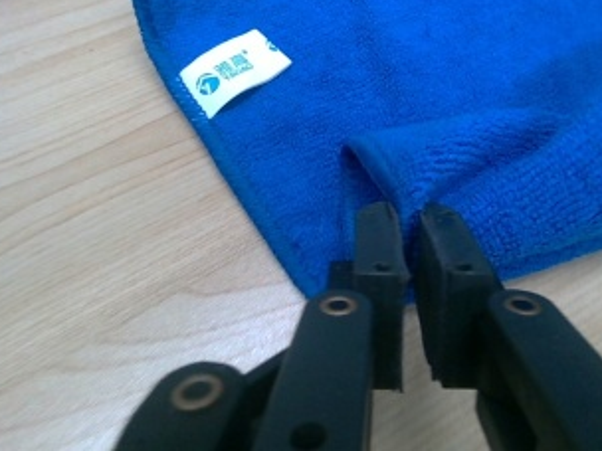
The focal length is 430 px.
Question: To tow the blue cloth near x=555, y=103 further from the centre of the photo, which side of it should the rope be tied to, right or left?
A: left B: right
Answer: B

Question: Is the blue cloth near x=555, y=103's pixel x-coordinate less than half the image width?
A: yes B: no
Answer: B

